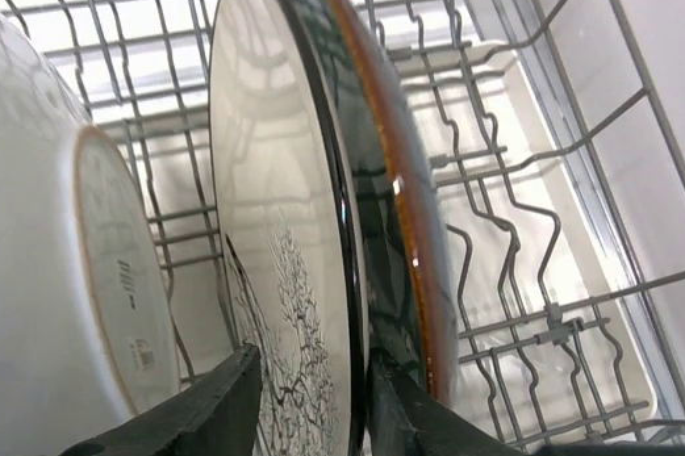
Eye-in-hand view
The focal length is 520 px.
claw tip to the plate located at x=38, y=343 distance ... 0.07 metres
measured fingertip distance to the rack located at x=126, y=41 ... 0.30 metres
